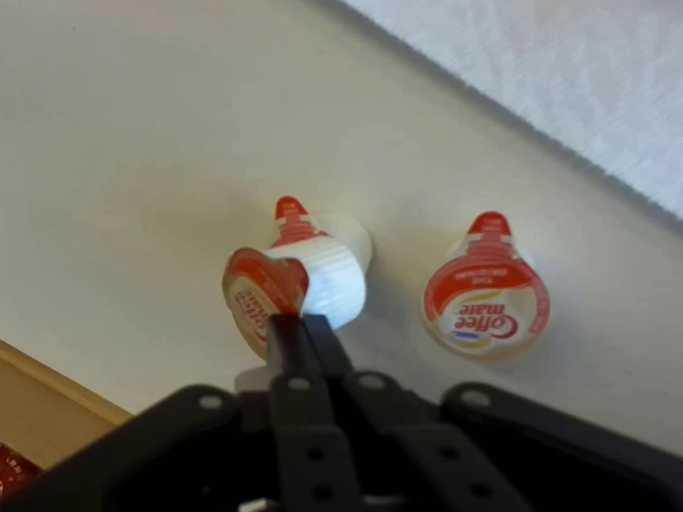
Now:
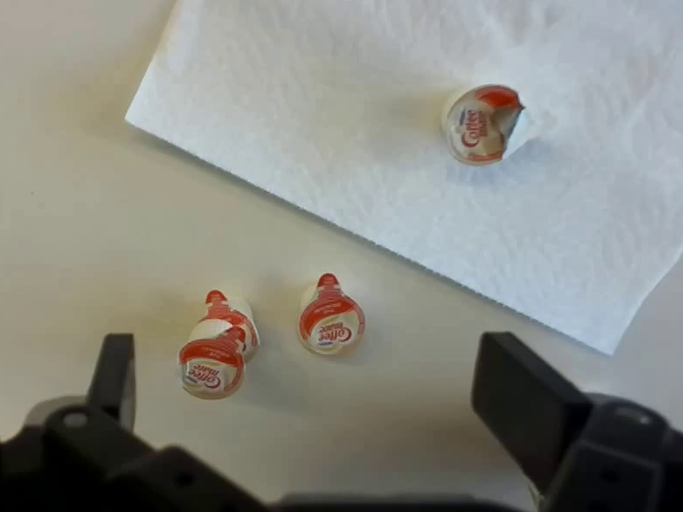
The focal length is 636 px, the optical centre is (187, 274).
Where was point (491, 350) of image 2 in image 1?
on the gripper
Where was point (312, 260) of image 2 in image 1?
[477, 189]
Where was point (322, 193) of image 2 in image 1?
[518, 61]
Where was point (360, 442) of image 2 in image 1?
hidden
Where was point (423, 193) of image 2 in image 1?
out of view
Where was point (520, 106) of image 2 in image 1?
out of view
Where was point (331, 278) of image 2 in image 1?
[498, 222]
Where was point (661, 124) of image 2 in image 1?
out of view
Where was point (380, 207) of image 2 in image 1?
[635, 102]
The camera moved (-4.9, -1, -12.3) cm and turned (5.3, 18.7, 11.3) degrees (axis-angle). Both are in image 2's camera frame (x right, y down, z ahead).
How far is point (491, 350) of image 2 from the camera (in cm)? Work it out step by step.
Same point in image 1: it moves with the camera, so can't triangulate
Estimated depth ≈ 15.2 cm
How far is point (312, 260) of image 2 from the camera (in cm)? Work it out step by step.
Same point in image 1: (477, 189)
Lens distortion: small
Without the rotation = (477, 189) rotated by (-5.3, -18.7, -11.3) degrees = (237, 222)
Parallax in x = 237 - 312 = -75 px
Pixels from centre = 237 - 187 = 50 px
Depth = (focal length × move right - pixels from centre × move ahead) / parallax = (636 × (-4.9) - 50 × (-12.3)) / (-75) = (-3116.4 - (-615)) / (-75) = -2501.4 / (-75) = 33.4 cm
